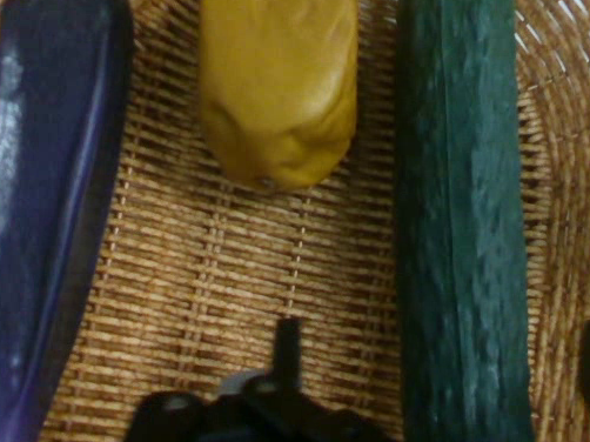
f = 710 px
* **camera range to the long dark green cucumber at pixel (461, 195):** 7.8 inches
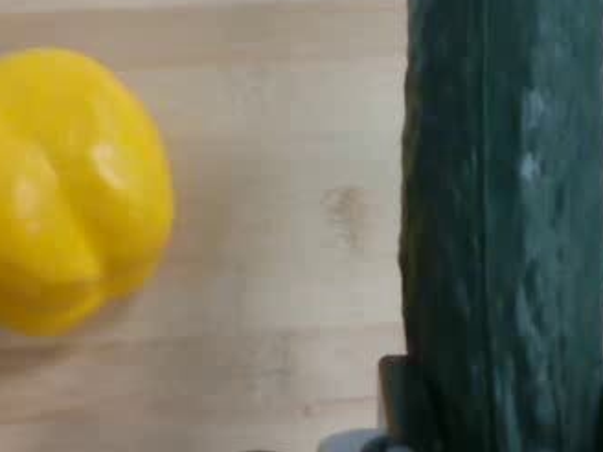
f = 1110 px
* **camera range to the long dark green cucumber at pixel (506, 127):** 6.0 inches
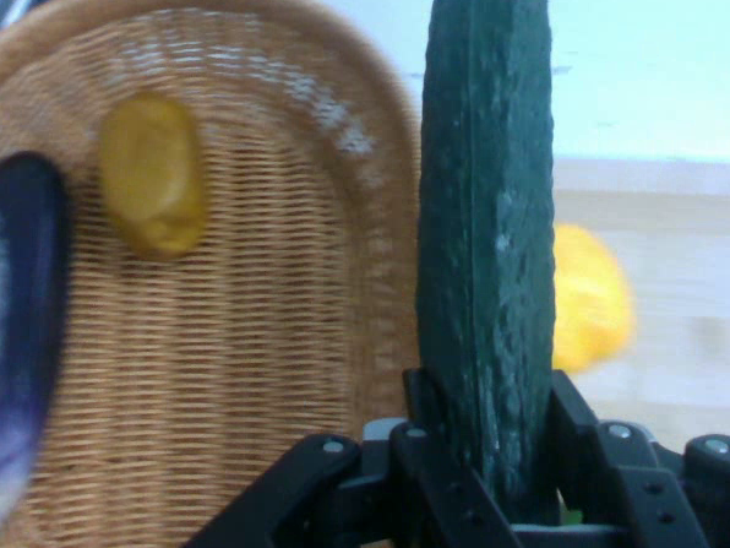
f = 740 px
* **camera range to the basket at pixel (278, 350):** 15.4 inches
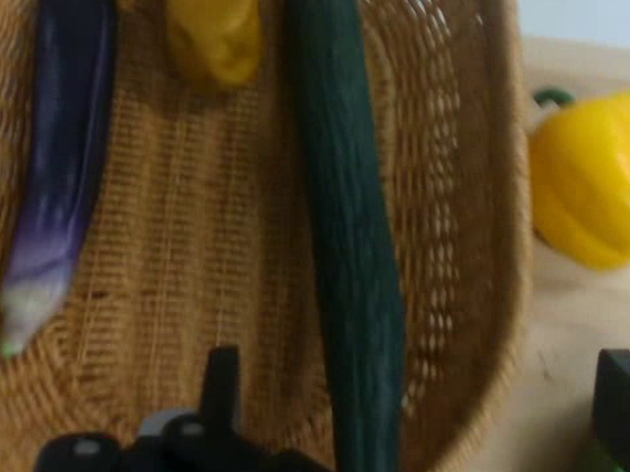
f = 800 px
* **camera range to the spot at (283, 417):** 14.3 inches
